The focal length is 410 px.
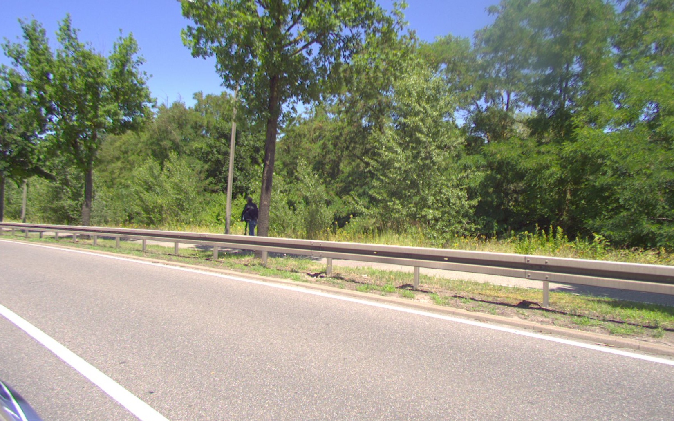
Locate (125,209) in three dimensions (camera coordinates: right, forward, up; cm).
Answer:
(-1746, 3375, 10)

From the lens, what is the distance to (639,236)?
44.5 ft

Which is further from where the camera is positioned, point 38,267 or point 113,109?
point 113,109

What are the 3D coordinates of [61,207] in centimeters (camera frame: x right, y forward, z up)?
(-2193, 3249, 22)

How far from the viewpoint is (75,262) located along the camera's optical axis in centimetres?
1142

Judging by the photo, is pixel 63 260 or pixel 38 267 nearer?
pixel 38 267

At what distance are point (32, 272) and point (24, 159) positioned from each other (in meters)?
21.2

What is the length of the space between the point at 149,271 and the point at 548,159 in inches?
571

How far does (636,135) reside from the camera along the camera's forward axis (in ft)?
37.9

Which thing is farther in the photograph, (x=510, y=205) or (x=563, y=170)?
(x=510, y=205)

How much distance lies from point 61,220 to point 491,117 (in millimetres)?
33182

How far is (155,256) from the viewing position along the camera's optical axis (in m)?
11.8

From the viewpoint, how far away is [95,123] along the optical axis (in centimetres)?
1657

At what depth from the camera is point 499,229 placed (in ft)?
60.4

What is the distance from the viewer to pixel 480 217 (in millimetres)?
19049

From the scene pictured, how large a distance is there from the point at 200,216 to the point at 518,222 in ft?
61.4

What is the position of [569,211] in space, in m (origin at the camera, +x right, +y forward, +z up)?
(10.64, 18.63, -0.04)

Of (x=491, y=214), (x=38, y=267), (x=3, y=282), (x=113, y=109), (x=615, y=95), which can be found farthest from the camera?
(x=491, y=214)

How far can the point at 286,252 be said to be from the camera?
27.7ft

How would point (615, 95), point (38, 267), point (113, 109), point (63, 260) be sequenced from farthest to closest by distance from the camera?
point (113, 109), point (615, 95), point (63, 260), point (38, 267)

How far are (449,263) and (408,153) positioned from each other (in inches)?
401

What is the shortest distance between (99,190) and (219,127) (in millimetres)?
10722

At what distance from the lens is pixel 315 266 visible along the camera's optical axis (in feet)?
31.8
